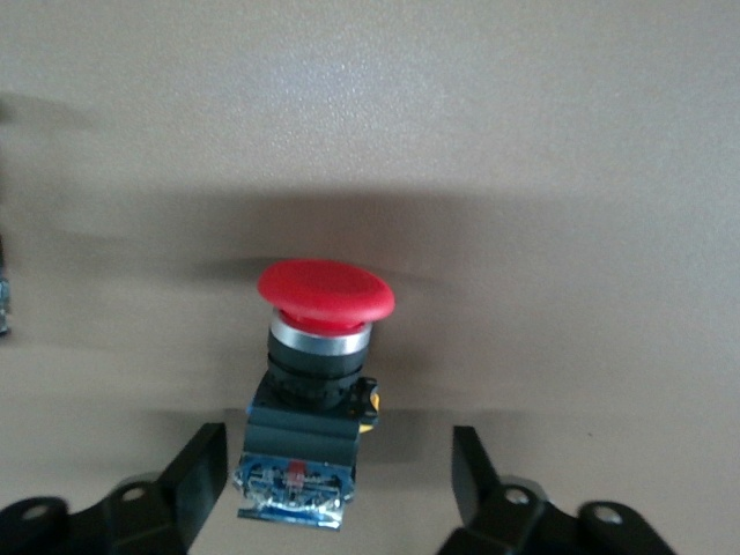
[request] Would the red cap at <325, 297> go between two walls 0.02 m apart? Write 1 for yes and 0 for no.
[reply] 0
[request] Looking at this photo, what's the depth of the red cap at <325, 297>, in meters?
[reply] 0.120
